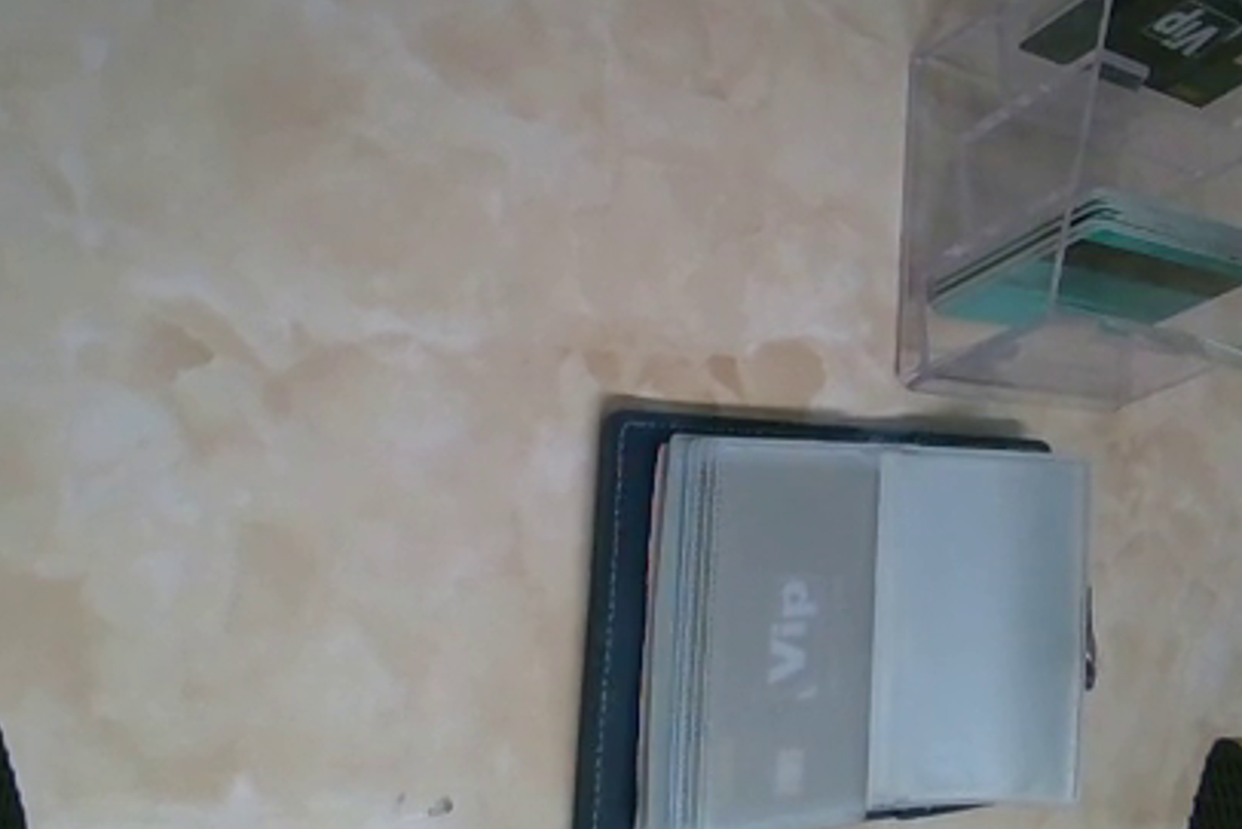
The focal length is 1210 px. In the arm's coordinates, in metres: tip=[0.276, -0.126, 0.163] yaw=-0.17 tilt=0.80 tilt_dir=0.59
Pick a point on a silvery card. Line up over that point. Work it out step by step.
Silvery card: at (766, 659)
Going straight down, the gripper lands at: (99, 580)
Gap right in the picture ≈ 0.150 m
Gap up in the picture ≈ -0.028 m
Picture right, in the arm's axes = (cos(yaw), sin(yaw)) = (cos(-0.17), sin(-0.17)) = (0.986, -0.169)
Picture up, in the arm's axes = (-sin(yaw), cos(yaw)) = (0.169, 0.986)
Move = gap right × picture right + gap up × picture up = 0.150 × (0.986, -0.169) + (-0.028) × (0.169, 0.986) = (0.143, -0.053) m
Target = tip + move = (0.276, -0.126) + (0.143, -0.053) = (0.419, -0.179) m
Length of the move = √(0.143² + (-0.053)²) = 0.153 m
Lined up to begin with (within 0.02 m)? 0.153 ≥ 0.02, so no
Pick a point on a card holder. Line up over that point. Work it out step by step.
Card holder: at (613, 646)
Going straight down, the gripper lands at: (99, 580)
Gap right in the picture ≈ 0.109 m
Gap up in the picture ≈ -0.022 m
Picture right, in the arm's axes = (cos(yaw), sin(yaw)) = (cos(-0.17), sin(-0.17)) = (0.986, -0.169)
Picture up, in the arm's axes = (-sin(yaw), cos(yaw)) = (0.169, 0.986)
Move = gap right × picture right + gap up × picture up = 0.109 × (0.986, -0.169) + (-0.022) × (0.169, 0.986) = (0.104, -0.040) m
Target = tip + move = (0.276, -0.126) + (0.104, -0.040) = (0.380, -0.166) m
Length of the move = √(0.104² + (-0.040)²) = 0.111 m
Lined up to begin with (within 0.02 m)? 0.111 ≥ 0.02, so no
